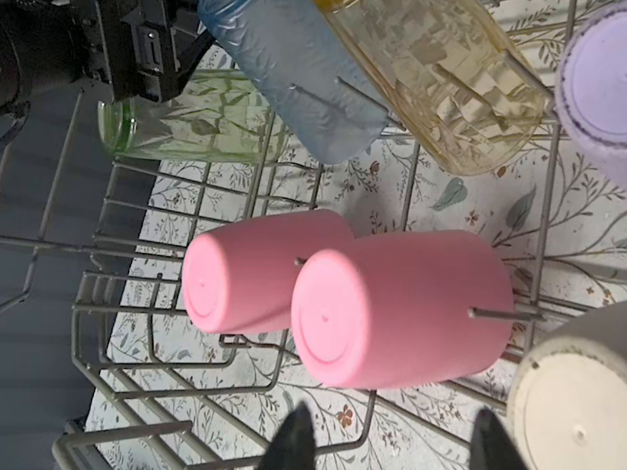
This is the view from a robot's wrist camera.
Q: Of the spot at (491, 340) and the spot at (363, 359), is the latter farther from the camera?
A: nope
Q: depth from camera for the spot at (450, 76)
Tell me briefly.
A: Looks like 25.6 centimetres.
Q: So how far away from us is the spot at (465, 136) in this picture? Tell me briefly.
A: Somewhere near 28.7 centimetres.
